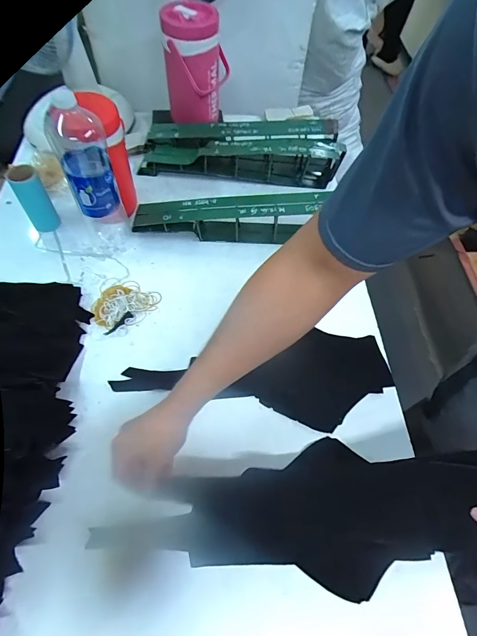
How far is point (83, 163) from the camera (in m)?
0.599
